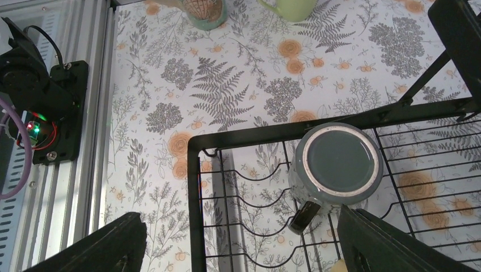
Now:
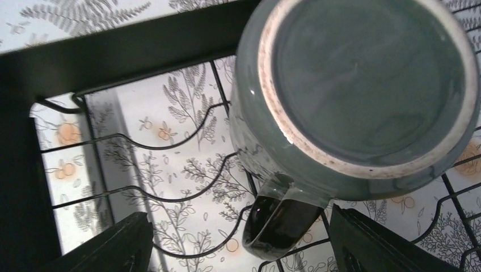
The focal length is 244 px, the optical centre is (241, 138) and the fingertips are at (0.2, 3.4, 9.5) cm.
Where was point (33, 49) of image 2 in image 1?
[204, 135]
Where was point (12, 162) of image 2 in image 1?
[195, 175]
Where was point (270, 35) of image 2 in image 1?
[308, 145]
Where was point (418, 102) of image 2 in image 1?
[359, 169]
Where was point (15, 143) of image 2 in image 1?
[195, 167]
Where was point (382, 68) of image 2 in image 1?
[347, 158]
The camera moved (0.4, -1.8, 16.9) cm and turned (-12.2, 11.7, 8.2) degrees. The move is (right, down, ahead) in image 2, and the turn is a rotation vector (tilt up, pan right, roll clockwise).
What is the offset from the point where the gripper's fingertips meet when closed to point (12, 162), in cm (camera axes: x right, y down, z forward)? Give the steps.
Same point in image 1: (195, 175)
Lens distortion: small
Corrected for the turn = (195, 175) rotated by (12.2, -11.7, -8.2) degrees = (144, 134)
Parallax in x = 144 − 12 = 132 px
Pixels from centre = 144 − 241 = -97 px
Depth = (focal length × move right − pixels from centre × move ahead) / parallax = (244 × 0.4 − (-97) × 16.9) / 132 = (97.6 − (-1639.3)) / 132 = 1736.9 / 132 = 13.2 cm
Right of the camera ≈ -12.6 cm
Down from the camera ≈ 1.3 cm
From the fingertips = (right, down, depth) − fingertips = (-12.6, 1.3, 13.2) − (0.2, 3.4, 9.5) = (-12.8, -2.1, 3.7) cm
Between the fingers? no
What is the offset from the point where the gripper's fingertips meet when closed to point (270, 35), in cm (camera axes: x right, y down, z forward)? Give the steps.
Same point in image 1: (308, 145)
Lens distortion: small
Corrected for the turn = (308, 145) rotated by (12.2, -11.7, -8.2) degrees = (254, 87)
Parallax in y = 87 − 35 = 52 px
Pixels from centre = 87 − 138 = -51 px
Depth = (focal length × move down − pixels from centre × move ahead) / parallax = (244 × (-1.8) − (-51) × 16.9) / 52 = (-439.2 − (-861.9)) / 52 = 422.7 / 52 = 8.1 cm
Right of the camera = (x − centre x) × depth / focal length = (270 − 241) × 8.1 / 244 = 1.0 cm
Down from the camera = (y − centre y) × depth / focal length = (35 − 138) × 8.1 / 244 = -3.4 cm
From the fingertips = (right, down, depth) − fingertips = (1.0, -3.4, 8.1) − (0.2, 3.4, 9.5) = (0.8, -6.8, -1.4) cm
Between the fingers? no
